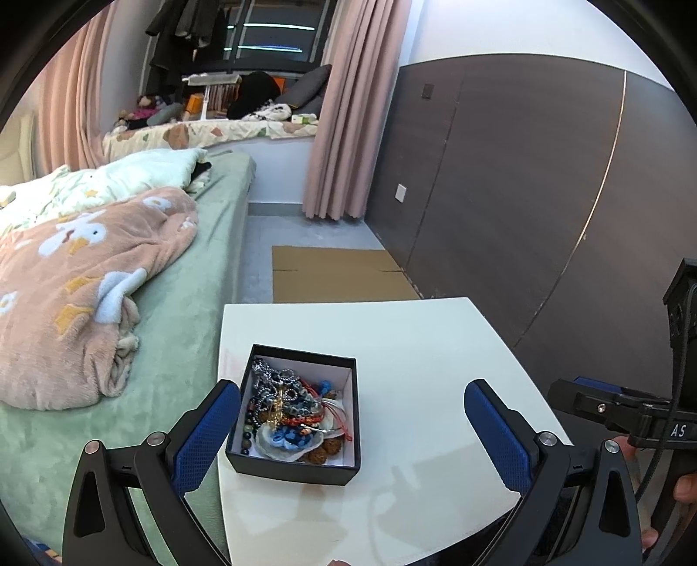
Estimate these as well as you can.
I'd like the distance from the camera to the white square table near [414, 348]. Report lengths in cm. 37.3 cm.
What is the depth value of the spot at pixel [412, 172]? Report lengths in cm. 126.1 cm.
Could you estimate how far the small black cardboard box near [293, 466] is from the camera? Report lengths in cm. 17.1 cm.
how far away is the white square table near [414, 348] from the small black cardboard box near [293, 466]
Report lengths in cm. 24.9 cm.
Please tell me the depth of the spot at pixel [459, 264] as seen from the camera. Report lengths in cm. 99.7 cm.
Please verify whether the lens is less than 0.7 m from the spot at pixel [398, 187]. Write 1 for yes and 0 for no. 0
